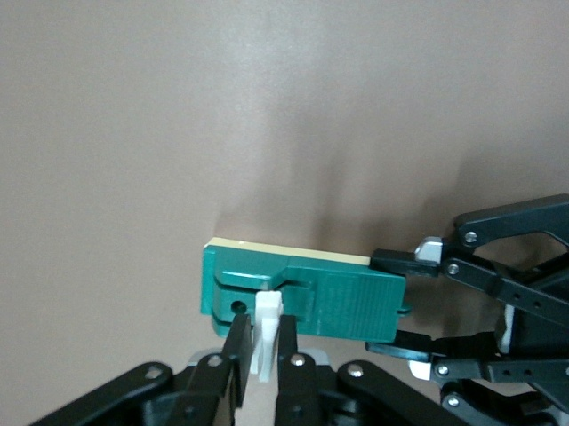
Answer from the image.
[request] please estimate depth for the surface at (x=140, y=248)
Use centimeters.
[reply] approx. 23 cm
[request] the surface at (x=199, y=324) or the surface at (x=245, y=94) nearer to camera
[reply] the surface at (x=245, y=94)
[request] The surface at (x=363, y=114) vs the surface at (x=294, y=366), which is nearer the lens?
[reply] the surface at (x=294, y=366)
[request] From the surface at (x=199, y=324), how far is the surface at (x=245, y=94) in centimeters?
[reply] approx. 15 cm
